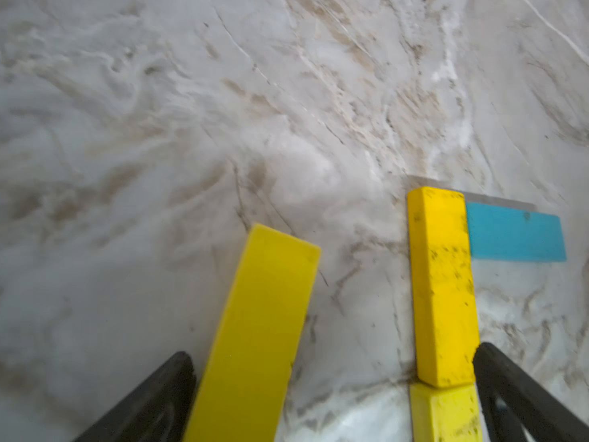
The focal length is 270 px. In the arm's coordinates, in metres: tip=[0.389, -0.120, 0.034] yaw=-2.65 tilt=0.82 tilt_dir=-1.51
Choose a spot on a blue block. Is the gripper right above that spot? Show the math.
Blue block: at (514, 232)
Going straight down, the gripper lands at: (301, 350)
Error right in the picture ≈ 0.129 m
Error up in the picture ≈ 0.054 m
Picture right, in the arm's axes = (cos(yaw), sin(yaw)) = (cos(-2.65), sin(-2.65)) = (-0.882, -0.472)
Picture up, in the arm's axes = (-sin(yaw), cos(yaw)) = (0.472, -0.882)
Move = error right * picture right + error up * picture up = 0.129 * (-0.882, -0.472) + 0.054 * (0.472, -0.882) = (-0.088, -0.109) m
Goal = tip + move = (0.389, -0.120) + (-0.088, -0.109) = (0.301, -0.229) m
Distance to move = sqrt((-0.088)^2 + (-0.109)^2) = 0.140 m
Lined up (within 0.02 m)? 0.140 >= 0.02, so no
